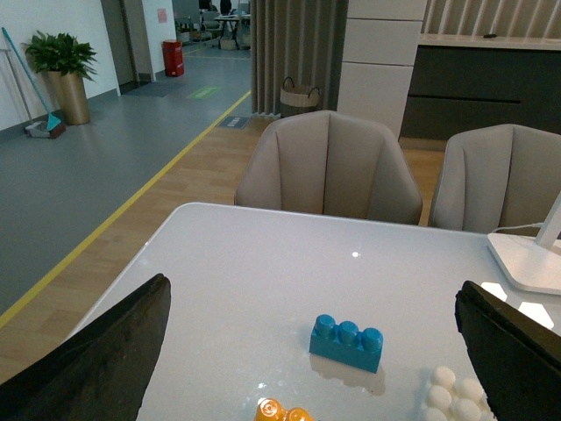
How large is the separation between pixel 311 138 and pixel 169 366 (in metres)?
0.599

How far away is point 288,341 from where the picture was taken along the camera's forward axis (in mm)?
514

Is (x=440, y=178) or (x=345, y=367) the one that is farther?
(x=440, y=178)

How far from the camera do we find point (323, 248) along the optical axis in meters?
0.733

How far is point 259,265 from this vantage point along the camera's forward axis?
67.1cm

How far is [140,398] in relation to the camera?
0.085m

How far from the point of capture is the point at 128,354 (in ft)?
0.254

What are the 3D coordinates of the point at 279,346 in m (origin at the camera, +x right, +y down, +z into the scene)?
(0.000, 0.190, 0.505)

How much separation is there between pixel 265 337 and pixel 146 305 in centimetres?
46.5

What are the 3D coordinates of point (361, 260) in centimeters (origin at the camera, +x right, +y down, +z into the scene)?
(16.3, 9.0, 69.6)

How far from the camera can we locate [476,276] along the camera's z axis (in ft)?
2.157

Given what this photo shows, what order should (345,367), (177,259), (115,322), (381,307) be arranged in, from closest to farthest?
(115,322) → (345,367) → (381,307) → (177,259)

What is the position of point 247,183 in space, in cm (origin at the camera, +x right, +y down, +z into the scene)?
(-8.1, -8.1, 89.5)

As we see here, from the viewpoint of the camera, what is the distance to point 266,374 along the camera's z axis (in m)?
0.466

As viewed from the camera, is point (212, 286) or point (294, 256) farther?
point (294, 256)

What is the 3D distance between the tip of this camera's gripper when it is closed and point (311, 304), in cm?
49.7

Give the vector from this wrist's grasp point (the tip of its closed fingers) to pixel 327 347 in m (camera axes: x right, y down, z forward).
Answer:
(0.056, 0.158, 0.373)

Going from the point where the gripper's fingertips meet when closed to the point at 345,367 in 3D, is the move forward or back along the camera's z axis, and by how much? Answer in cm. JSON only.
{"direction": "forward", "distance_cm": 37.5}

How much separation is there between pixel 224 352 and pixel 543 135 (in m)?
0.840

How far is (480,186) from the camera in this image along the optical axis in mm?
824

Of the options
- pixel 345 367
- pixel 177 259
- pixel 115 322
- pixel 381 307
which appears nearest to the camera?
pixel 115 322

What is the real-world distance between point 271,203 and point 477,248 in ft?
1.595

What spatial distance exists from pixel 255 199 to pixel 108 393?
832mm

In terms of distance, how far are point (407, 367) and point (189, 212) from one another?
57.2cm

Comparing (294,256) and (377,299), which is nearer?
(377,299)

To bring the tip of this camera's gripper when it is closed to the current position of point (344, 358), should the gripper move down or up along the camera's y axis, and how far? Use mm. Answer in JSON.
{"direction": "down", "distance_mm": 172}

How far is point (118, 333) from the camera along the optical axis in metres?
0.074
